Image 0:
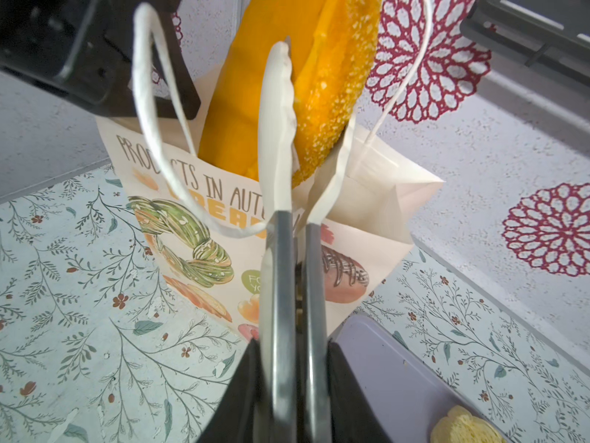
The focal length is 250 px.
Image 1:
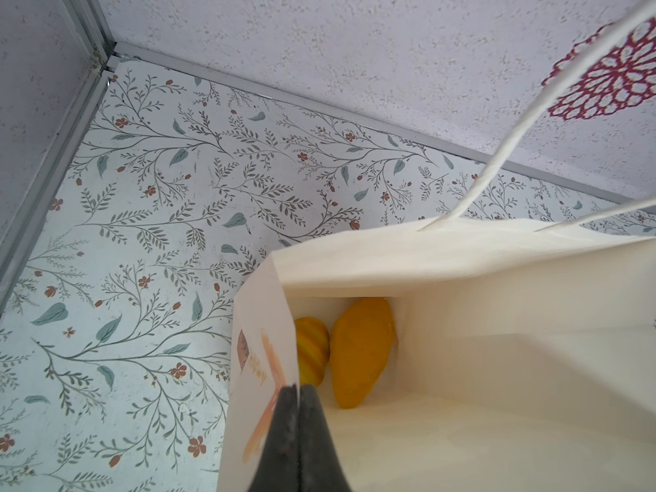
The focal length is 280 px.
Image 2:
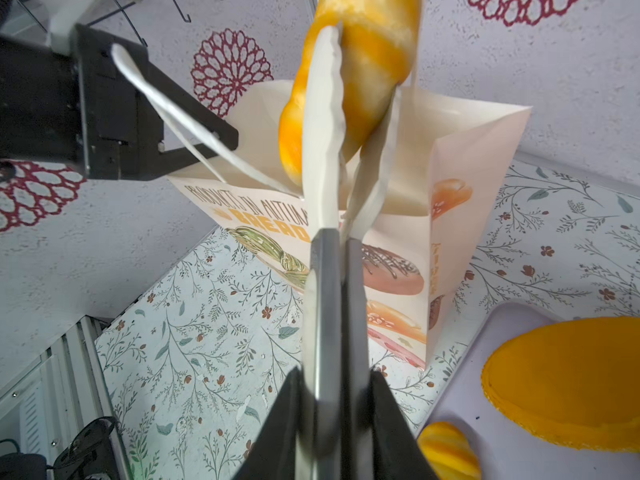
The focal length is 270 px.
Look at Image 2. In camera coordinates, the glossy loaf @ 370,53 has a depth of 98 mm.
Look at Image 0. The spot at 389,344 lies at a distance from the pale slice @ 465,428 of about 118 mm.
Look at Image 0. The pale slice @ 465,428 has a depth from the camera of 302 mm.
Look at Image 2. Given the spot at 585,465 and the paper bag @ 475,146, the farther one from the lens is the spot at 585,465.
